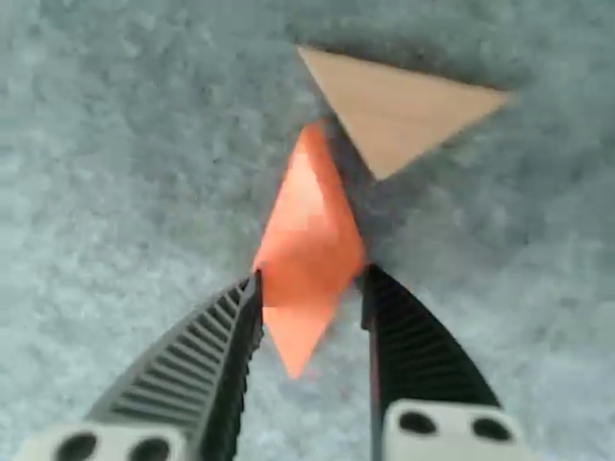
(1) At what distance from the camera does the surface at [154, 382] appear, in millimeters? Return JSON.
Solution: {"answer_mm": 85}
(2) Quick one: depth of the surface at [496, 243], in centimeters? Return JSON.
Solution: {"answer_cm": 11.5}
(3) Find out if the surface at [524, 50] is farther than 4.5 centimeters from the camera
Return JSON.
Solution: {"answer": true}
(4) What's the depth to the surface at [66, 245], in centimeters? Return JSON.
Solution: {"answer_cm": 12.6}
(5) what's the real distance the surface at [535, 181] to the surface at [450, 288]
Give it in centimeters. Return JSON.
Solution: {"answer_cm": 3.5}
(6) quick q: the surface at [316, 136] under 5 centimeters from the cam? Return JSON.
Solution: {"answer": false}
